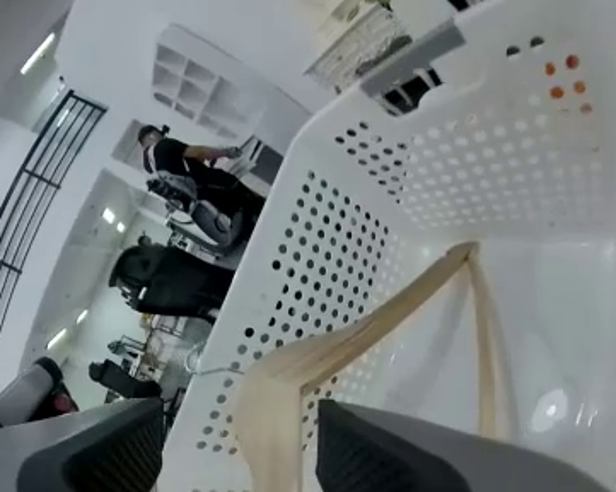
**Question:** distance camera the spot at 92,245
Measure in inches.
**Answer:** 127.4 in.

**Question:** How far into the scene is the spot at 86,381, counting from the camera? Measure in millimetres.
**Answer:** 3034 mm.

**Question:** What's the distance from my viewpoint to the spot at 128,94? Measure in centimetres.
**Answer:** 262.7 cm.

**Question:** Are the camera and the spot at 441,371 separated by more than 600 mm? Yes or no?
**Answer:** No.

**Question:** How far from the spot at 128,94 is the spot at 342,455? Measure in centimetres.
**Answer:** 400.5 cm.

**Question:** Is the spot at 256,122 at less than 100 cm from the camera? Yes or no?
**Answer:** No.

